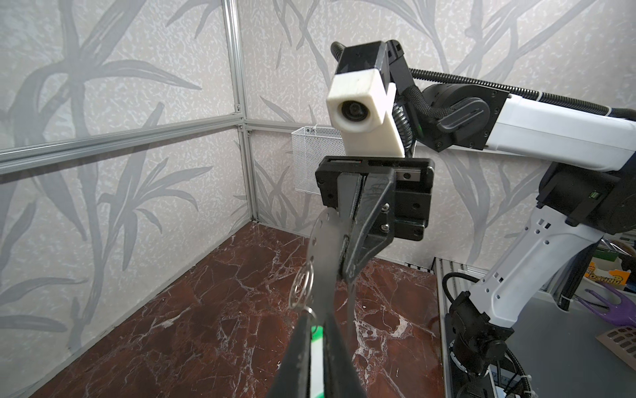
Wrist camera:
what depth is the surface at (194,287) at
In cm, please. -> Maybe 62.7 cm.
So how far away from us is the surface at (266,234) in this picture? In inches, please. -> The depth is 33.6 in.
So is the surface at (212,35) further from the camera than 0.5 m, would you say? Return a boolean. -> True
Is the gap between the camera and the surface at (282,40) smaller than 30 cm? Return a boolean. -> False
